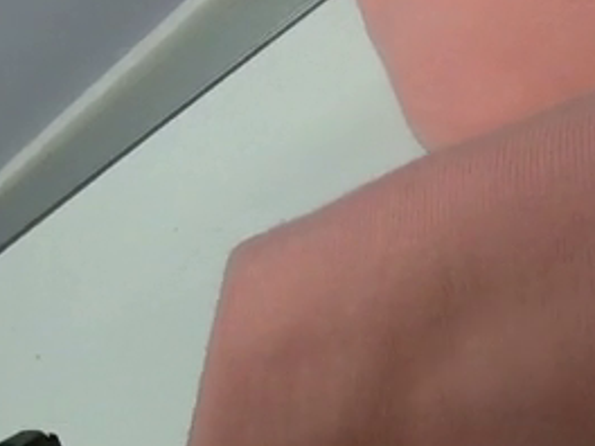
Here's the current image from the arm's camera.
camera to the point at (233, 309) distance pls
About 12.6 cm
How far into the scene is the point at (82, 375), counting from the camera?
About 30.7 cm
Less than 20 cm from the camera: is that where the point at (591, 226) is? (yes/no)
Yes
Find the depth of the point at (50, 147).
About 35.3 cm
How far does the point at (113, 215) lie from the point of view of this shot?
About 30.5 cm
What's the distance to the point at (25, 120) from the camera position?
About 35.2 cm
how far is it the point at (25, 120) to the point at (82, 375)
About 10.6 cm
